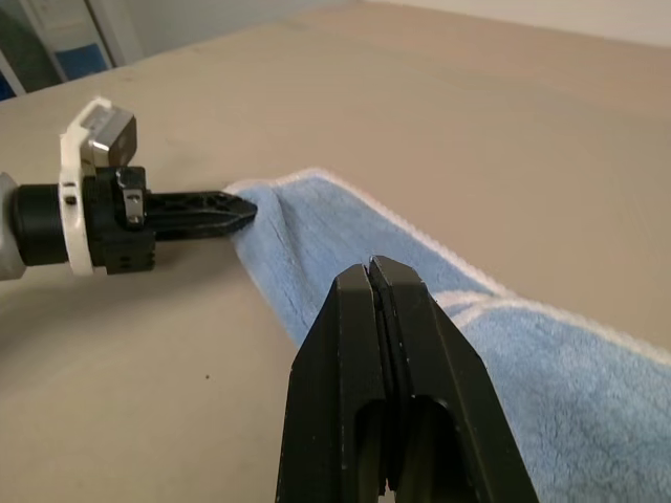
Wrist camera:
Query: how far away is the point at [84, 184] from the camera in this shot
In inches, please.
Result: About 9 inches.
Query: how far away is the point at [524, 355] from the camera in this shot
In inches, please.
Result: About 7 inches.
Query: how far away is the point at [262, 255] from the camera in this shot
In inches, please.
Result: About 11 inches.
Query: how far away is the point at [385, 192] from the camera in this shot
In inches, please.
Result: About 13 inches.
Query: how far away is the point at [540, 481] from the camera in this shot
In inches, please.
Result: About 6 inches.
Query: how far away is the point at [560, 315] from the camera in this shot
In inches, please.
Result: About 7 inches.
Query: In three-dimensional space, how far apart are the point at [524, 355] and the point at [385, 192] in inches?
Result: About 7 inches.
